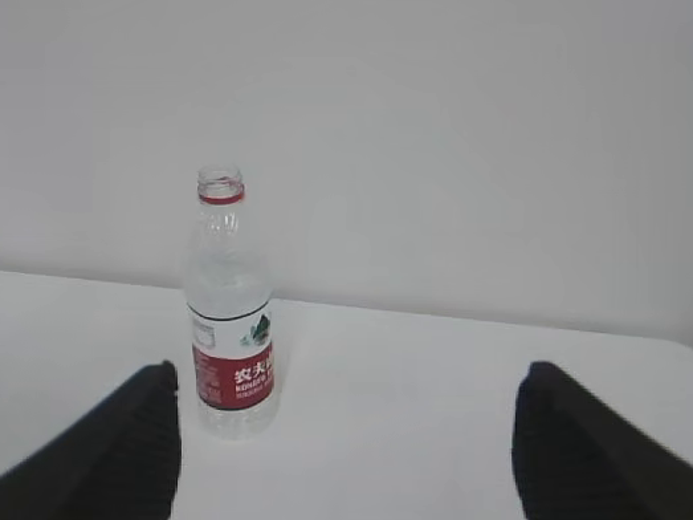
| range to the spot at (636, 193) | 589 mm |
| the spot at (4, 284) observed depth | 684 mm |
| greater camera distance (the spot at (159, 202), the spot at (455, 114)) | the spot at (159, 202) |
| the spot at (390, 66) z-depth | 557 mm |
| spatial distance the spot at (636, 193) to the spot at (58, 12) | 534 mm |
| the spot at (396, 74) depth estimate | 560 mm |
